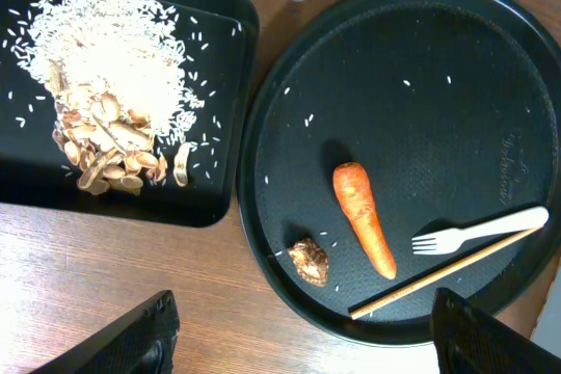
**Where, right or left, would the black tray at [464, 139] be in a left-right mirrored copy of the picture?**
left

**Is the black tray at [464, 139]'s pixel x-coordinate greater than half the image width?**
yes

